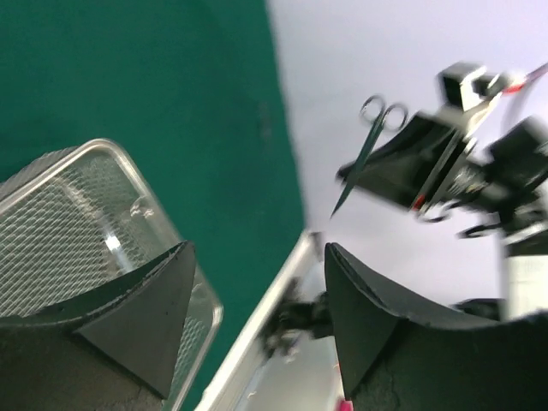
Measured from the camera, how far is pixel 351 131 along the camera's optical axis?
82.4 cm

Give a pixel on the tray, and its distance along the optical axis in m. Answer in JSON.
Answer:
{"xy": [77, 214], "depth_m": 0.306}

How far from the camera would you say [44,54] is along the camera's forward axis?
0.942 feet

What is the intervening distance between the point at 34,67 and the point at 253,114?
0.396 metres

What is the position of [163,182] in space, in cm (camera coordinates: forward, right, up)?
(41.4, -13.3, 3.3)

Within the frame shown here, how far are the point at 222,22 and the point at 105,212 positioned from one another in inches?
15.27

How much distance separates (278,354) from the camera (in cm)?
70.9

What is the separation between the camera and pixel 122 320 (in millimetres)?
78

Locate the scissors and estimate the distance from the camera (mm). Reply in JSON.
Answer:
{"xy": [368, 145], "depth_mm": 365}

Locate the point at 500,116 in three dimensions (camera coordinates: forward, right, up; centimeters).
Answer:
(67.9, 46.6, 18.9)

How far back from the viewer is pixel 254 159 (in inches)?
25.07

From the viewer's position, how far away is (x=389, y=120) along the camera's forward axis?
788 millimetres

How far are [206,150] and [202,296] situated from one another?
0.220 meters

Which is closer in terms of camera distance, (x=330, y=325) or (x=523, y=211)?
(x=523, y=211)

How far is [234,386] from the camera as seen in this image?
545mm

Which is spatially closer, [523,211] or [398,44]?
[523,211]

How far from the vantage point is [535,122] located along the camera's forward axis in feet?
1.151

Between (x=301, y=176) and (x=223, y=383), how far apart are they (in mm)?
541

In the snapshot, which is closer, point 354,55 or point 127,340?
point 127,340
